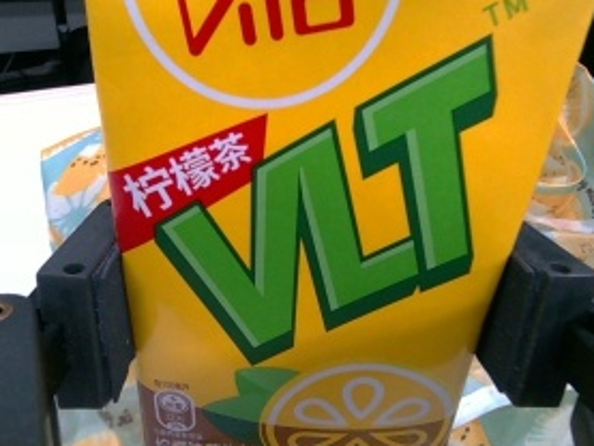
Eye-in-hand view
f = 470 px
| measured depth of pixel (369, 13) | 6.2 centimetres. |
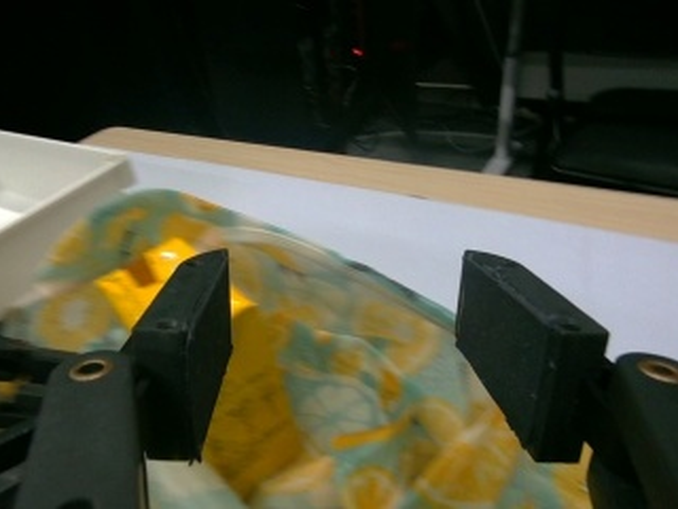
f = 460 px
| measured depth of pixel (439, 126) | 199.5 centimetres. |
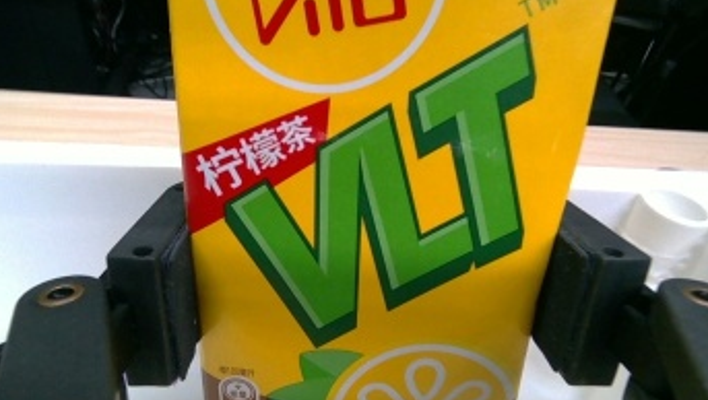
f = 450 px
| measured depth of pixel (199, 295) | 8.1 centimetres. |
